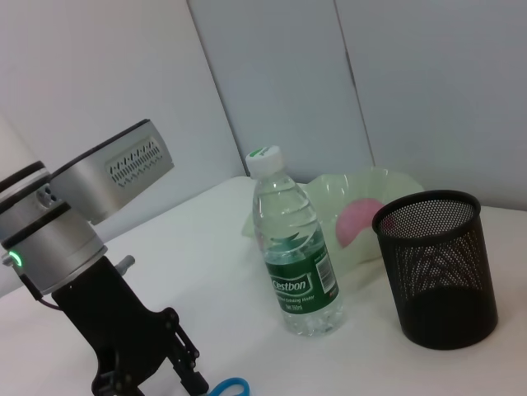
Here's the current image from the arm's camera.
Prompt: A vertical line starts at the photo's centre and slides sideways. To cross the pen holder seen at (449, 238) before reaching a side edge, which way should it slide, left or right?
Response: right

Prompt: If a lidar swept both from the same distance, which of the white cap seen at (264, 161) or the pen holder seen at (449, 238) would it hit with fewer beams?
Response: the white cap

